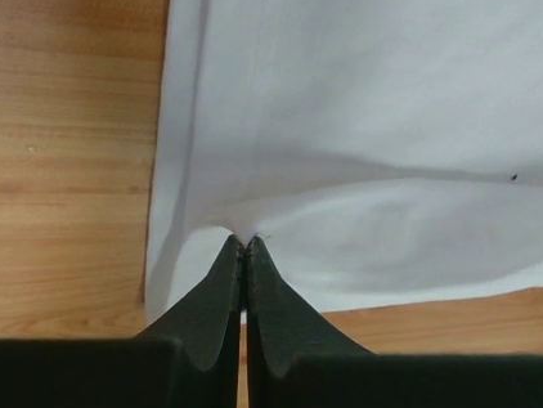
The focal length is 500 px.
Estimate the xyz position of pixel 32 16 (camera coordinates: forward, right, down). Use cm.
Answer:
(10.9, -5.4, -4.3)

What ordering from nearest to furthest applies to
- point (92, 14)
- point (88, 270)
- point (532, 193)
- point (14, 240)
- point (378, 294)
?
point (92, 14), point (14, 240), point (88, 270), point (532, 193), point (378, 294)

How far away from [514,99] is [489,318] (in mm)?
209

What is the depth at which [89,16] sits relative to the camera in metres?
0.11

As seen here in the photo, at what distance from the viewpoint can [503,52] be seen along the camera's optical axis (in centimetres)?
15.9

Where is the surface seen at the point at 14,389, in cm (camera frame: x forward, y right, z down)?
(3.1, -1.6, 1.2)

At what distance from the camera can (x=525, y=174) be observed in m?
0.22

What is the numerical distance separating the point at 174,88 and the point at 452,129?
0.10m

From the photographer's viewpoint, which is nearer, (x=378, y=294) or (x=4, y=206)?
(x=4, y=206)

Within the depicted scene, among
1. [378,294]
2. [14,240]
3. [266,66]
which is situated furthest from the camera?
[378,294]

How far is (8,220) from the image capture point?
0.15m

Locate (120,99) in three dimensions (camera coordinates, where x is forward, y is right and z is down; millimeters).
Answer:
(133, -41, -28)

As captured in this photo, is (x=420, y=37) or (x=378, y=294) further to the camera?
(x=378, y=294)

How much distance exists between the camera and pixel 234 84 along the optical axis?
0.457 feet

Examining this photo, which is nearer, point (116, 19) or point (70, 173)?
point (116, 19)

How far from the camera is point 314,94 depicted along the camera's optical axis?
15.0 centimetres

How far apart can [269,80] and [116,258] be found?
0.09 metres

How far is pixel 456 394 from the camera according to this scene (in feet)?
0.10

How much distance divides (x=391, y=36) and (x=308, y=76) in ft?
0.09

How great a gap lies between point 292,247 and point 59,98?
0.369 feet

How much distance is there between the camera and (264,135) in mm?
157

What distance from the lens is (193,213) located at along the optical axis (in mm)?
174

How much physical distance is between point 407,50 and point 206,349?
0.11 metres
